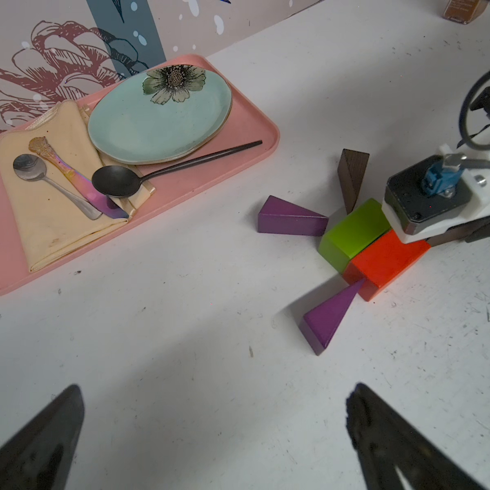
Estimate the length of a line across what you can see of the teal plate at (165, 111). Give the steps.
Real size ≈ 19.6 cm
Edges: (88, 133), (231, 97)
Size in the image = √((231 - 88)² + (133 - 97)²) = 147 px
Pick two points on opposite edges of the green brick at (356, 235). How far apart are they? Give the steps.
Real size ≈ 2.9 cm
Edges: (342, 220), (366, 246)
Size in the image = √((366 - 342)² + (246 - 220)²) = 35 px
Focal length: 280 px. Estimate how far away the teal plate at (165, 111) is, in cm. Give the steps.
Depth = focal length × real size / size in the image = 280 × 19.6 / 147 = 37.3 cm
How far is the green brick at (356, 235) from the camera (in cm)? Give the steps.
Depth = focal length × real size / size in the image = 280 × 2.9 / 35 = 23.2 cm
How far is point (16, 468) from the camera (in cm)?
6.4
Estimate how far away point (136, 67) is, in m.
0.46
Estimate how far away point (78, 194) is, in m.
0.34
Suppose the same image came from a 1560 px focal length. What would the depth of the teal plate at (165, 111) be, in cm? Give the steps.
Depth = focal length × real size / size in the image = 1560 × 19.6 / 147 = 208.0 cm
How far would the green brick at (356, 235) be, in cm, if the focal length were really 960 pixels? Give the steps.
Depth = focal length × real size / size in the image = 960 × 2.9 / 35 = 79.5 cm
